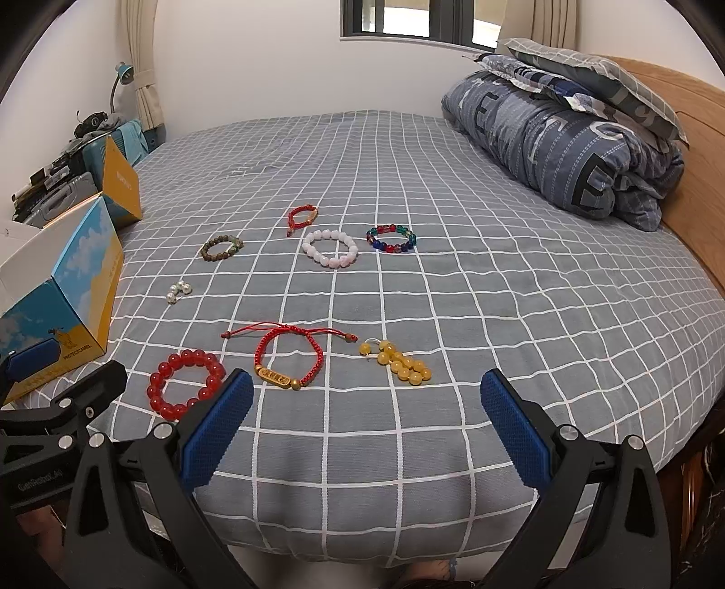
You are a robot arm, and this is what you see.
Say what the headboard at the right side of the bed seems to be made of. Wood
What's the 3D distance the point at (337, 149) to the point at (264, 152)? roughly 9.9 inches
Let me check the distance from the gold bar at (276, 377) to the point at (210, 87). About 56.1 inches apart.
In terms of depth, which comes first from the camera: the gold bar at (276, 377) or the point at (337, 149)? That would be the gold bar at (276, 377).
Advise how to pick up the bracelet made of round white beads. Grip it gently and lift without stretching it.
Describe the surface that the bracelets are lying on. They are lying on a bed covered with a grey sheet patterned with a white grid.
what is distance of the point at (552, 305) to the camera 10.6 inches.
